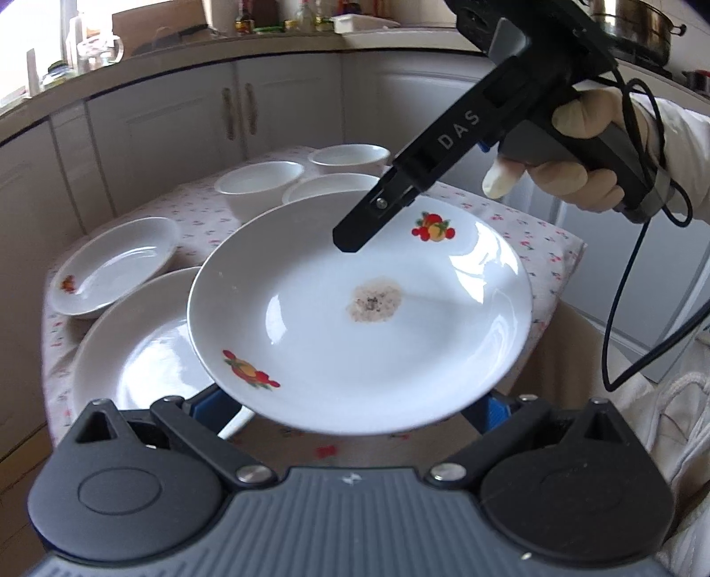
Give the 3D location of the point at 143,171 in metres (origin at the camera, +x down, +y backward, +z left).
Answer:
(-0.291, -0.609, 0.482)

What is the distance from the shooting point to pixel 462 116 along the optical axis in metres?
0.12

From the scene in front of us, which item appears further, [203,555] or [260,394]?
[260,394]

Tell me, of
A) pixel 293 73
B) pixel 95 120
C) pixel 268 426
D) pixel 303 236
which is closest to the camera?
pixel 268 426

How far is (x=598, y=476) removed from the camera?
0.155 feet

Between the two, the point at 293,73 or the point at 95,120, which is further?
the point at 293,73

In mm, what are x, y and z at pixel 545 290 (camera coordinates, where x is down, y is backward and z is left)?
(-7, -280, -185)

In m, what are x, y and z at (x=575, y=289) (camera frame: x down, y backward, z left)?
(-0.022, -0.738, -0.595)

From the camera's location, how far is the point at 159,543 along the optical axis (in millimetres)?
37

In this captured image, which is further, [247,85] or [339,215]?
[247,85]

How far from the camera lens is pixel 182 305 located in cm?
26.0

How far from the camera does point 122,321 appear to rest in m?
0.23

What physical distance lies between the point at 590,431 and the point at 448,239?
0.14m

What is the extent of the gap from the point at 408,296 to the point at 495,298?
0.166ft

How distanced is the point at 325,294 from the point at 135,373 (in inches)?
6.26

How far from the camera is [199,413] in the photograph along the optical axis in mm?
97

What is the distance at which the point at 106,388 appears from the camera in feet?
0.61

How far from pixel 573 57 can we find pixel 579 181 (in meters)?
0.07

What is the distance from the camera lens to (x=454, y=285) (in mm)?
183

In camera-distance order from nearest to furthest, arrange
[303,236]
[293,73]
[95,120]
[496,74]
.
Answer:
[496,74], [303,236], [95,120], [293,73]

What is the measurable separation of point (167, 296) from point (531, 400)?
276mm

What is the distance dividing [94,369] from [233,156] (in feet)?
2.42

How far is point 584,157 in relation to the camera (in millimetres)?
144
